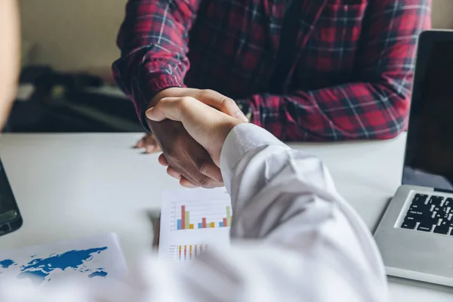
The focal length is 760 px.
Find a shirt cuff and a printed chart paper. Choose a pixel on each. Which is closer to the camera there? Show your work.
Shirt cuff: pixel (242, 146), depth ≈ 100.9 cm
Printed chart paper: pixel (194, 222), depth ≈ 142.6 cm
Compare the depths: 100.9 < 142.6
Answer: shirt cuff
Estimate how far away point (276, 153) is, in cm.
96.5
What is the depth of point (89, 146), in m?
1.790
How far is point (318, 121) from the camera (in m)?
1.799
